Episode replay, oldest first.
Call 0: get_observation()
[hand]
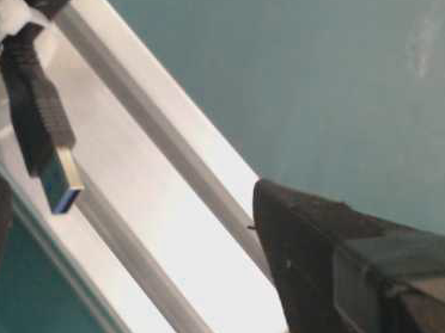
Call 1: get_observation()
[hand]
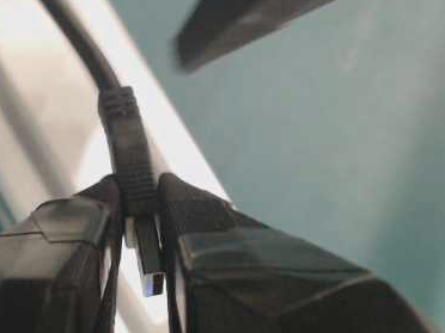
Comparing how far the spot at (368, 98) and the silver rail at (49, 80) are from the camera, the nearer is the silver rail at (49, 80).
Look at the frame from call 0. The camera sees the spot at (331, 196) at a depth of 235 mm.
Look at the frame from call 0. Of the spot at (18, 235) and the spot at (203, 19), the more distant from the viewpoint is the spot at (203, 19).
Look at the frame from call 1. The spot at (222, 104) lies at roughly 261 mm from the camera.
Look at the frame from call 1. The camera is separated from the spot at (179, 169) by 221 mm.
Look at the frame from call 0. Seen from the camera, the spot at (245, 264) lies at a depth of 199 mm.
